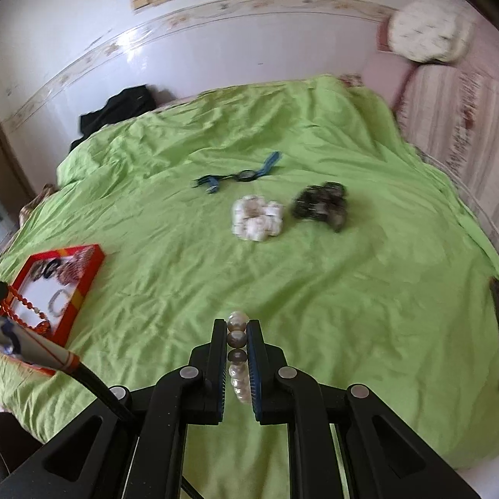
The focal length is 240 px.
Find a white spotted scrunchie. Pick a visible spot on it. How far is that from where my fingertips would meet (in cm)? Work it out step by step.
Where the fingertips would meet: at (235, 329), depth ≈ 12.9 cm
White spotted scrunchie: at (257, 219), depth ≈ 36.6 cm
Forward = object depth − fingertip depth = 36.6 − 12.9 = 23.7 cm
Right of the fingertips ≈ 3.7 cm
Down from the fingertips ≈ -10.8 cm
Straight-line distance = √(forward² + right² + down²) = √(23.7² + 3.7² + (-10.8)²) = 26.3 cm
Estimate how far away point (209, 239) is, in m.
0.391
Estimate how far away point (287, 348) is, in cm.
23.6
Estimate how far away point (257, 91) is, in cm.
52.3
